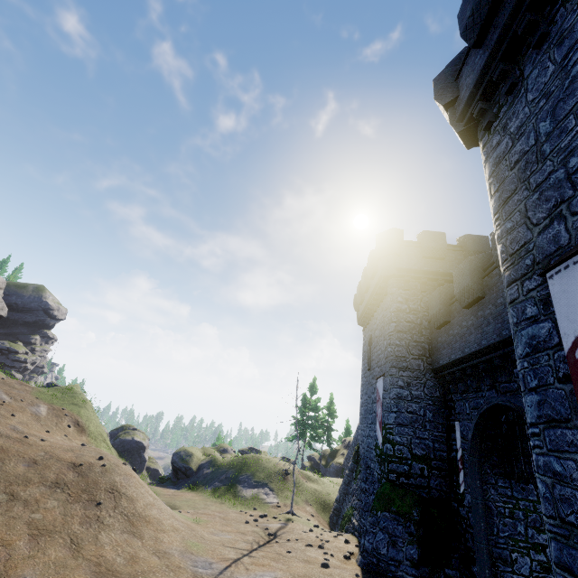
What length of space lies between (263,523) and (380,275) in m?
16.5

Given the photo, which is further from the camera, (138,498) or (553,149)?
(138,498)

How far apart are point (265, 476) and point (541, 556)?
18.1 meters

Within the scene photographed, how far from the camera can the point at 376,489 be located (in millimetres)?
15312

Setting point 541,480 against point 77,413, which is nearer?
point 541,480

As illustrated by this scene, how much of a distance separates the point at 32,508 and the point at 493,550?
16.4 metres

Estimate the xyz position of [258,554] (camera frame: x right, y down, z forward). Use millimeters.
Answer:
(-1259, 11028, 12023)

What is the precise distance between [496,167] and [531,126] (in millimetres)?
1294

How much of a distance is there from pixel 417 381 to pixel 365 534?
24.4 ft

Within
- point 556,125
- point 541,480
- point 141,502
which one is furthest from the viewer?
point 141,502

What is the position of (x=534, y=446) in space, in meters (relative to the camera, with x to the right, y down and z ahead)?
(4.56, 2.93, 5.38)

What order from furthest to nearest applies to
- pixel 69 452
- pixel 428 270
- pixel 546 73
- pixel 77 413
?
1. pixel 77 413
2. pixel 428 270
3. pixel 69 452
4. pixel 546 73

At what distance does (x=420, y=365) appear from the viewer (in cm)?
1593

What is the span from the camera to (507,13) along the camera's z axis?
7117 mm

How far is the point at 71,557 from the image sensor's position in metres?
8.64

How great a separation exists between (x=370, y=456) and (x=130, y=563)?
13674 mm

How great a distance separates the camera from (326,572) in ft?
35.2

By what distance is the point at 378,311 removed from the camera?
68.1 feet

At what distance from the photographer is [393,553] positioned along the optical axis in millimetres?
11695

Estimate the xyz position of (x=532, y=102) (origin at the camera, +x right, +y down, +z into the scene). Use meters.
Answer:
(5.48, -4.20, 6.51)

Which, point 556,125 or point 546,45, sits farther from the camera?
point 546,45

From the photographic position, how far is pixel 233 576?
31.6 ft

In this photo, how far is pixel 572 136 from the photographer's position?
529cm
